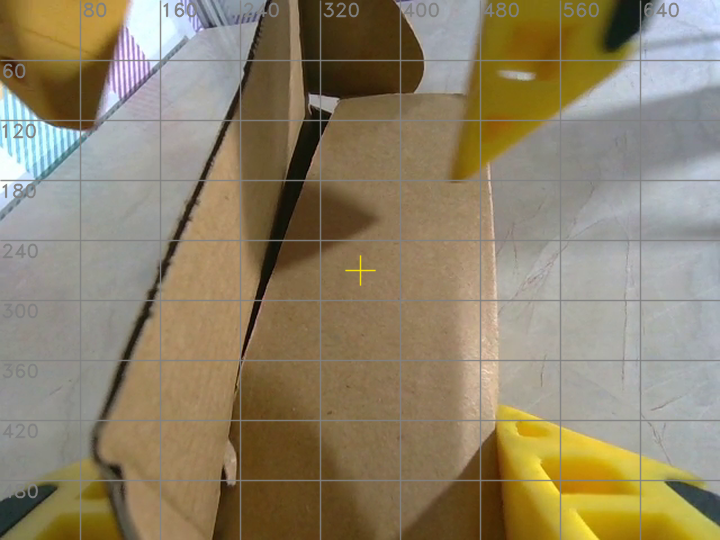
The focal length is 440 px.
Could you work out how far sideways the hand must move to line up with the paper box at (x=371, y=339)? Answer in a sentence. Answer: I need to move sideways to line up with the paper box at (x=371, y=339), and the move is 0.1 in right.
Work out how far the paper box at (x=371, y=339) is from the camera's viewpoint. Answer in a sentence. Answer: From the look of it, the paper box at (x=371, y=339) is 3.3 in from the camera.
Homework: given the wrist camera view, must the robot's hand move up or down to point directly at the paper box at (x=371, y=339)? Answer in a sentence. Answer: To aim directly at the paper box at (x=371, y=339), the end effector must shift, in its own camera frame, up.
